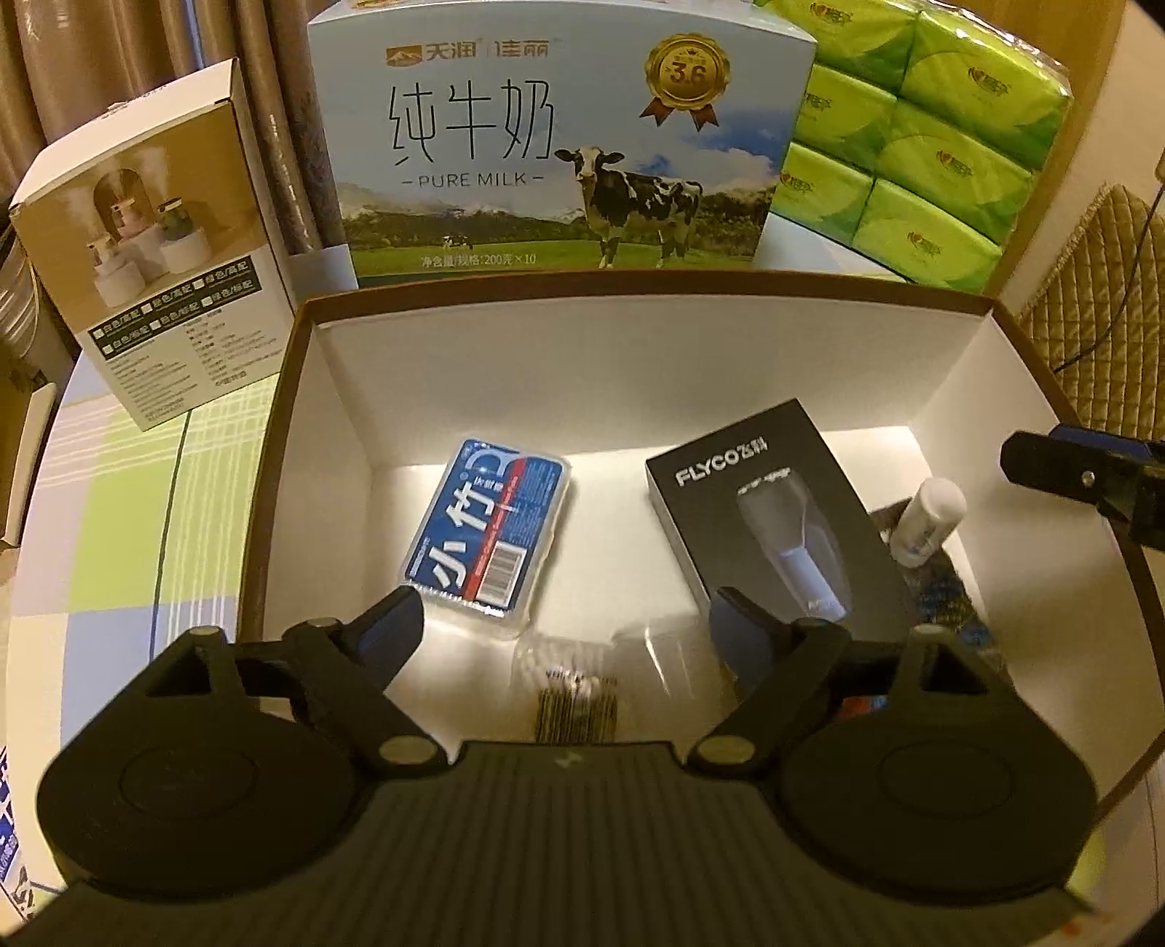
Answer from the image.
Q1. A crop window starts centred on the image; to move it farther from the small white humidifier box at (153, 241), should it slide left or right?
A1. Right

Q2. Going sideways from the left border of the picture to the blue card pack, would the path cross the patterned packet at (947, 605)'s horizontal position?
A2. No

Q3. If the right half of the photo were blacked out, could you still see the part of the black FLYCO box at (765, 518)?
A3. No

Q4. Looking at this photo, which side of the patterned packet at (947, 605) holds the blue card pack, right or left?
A4. Left

